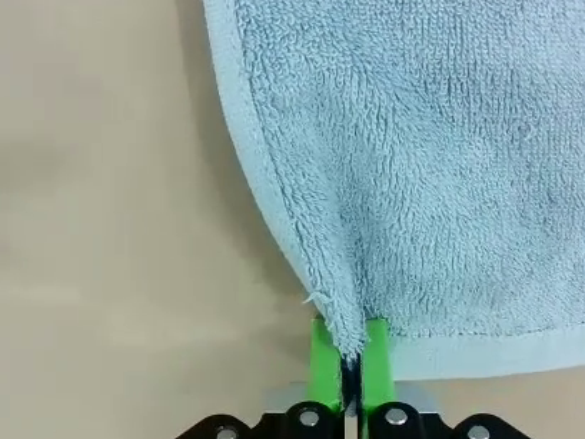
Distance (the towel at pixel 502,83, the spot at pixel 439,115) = 2 cm.
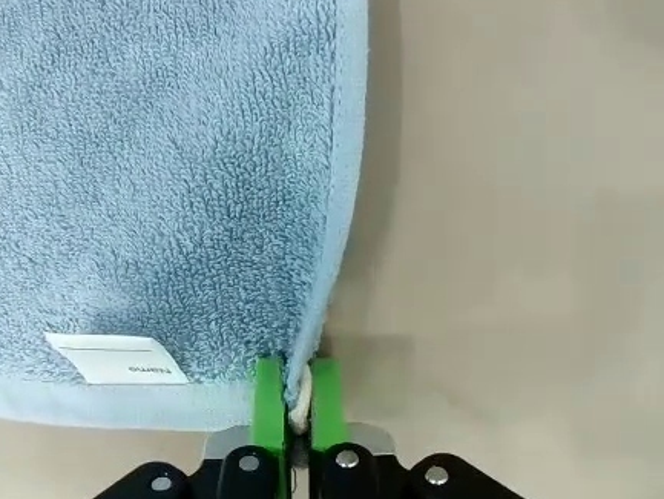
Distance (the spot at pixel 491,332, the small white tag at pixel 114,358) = 11 cm.
